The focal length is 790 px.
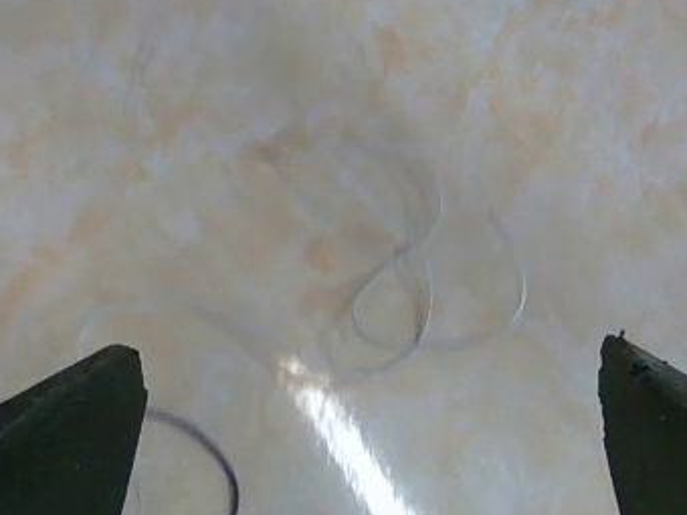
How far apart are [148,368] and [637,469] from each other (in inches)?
7.78

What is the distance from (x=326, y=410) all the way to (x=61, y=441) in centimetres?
19.6

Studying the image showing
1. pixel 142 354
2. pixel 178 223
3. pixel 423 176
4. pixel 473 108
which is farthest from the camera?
pixel 473 108

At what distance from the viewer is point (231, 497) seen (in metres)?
0.279

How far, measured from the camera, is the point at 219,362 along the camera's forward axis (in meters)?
0.293

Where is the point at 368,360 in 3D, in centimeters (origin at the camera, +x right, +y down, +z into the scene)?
(1.0, 4.1, 31.3)

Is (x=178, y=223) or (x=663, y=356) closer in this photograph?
(x=178, y=223)

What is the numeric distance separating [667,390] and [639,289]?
275 millimetres

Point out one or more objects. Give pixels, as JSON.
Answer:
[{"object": "dark blue wire", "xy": [235, 491]}]

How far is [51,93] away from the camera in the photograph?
30.5 centimetres

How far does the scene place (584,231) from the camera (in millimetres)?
372

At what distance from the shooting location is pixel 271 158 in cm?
32.8

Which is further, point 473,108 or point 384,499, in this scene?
point 473,108

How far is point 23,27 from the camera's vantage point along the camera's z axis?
310mm

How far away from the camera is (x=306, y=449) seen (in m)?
0.293

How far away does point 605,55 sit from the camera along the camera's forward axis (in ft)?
1.360

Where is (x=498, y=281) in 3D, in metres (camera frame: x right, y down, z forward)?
(0.068, 0.011, 0.346)
